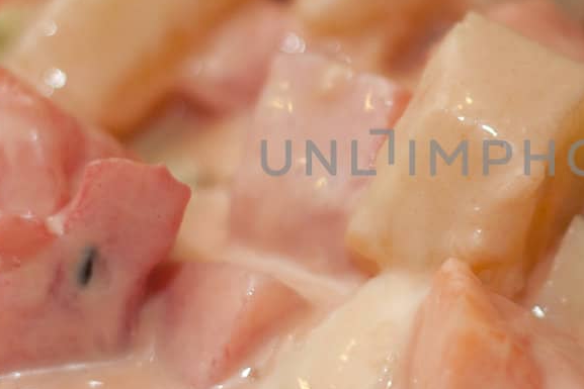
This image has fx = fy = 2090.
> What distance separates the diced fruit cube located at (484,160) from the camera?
Estimated at 25.3 centimeters.
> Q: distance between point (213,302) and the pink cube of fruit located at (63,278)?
About 1.8 centimeters apart.
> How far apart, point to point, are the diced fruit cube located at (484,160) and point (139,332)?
4.9 centimeters
